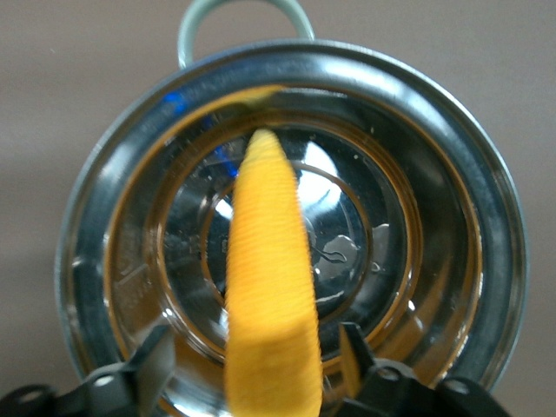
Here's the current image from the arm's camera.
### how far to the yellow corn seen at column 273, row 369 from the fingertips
0.7 inches

